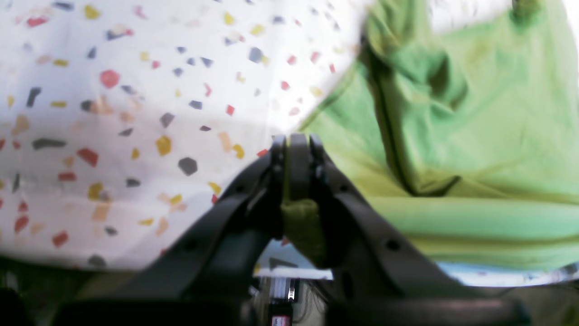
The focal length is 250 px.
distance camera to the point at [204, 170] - 19.7 centimetres
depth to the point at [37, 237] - 15.7 centimetres
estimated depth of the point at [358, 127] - 21.9 centimetres
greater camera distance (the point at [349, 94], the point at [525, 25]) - The point at [525, 25]
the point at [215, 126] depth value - 20.2 centimetres
